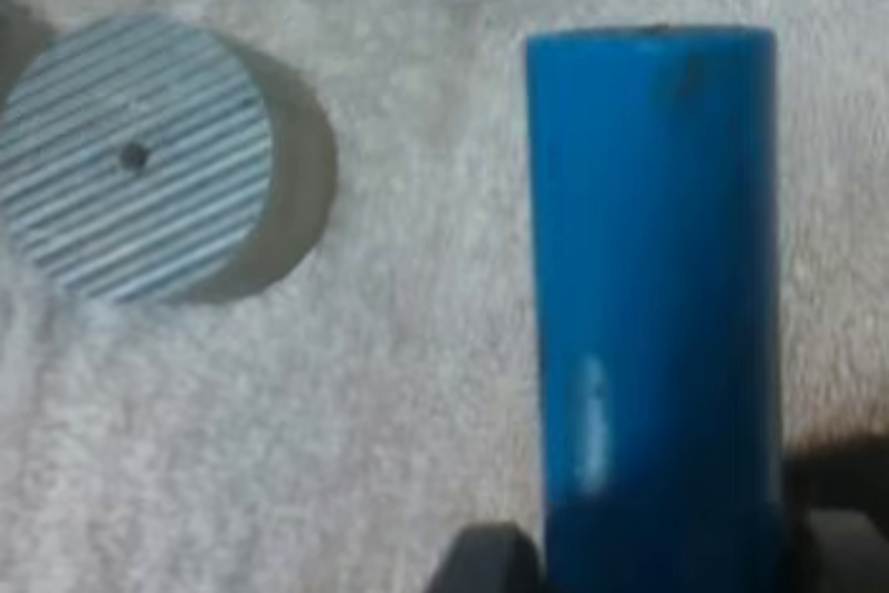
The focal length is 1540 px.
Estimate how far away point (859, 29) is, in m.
0.263
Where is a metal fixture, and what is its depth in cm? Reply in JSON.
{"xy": [165, 155], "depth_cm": 25.4}
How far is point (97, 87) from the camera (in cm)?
25.7
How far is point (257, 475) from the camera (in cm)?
27.5
